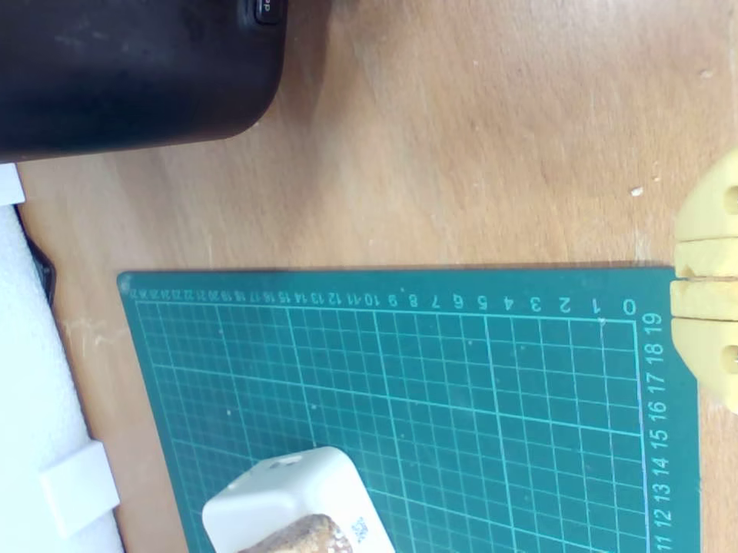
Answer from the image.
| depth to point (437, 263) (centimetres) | 33 |
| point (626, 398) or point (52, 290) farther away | point (52, 290) |
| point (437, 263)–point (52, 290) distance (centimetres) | 44 |
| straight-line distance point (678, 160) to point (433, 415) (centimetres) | 19 |
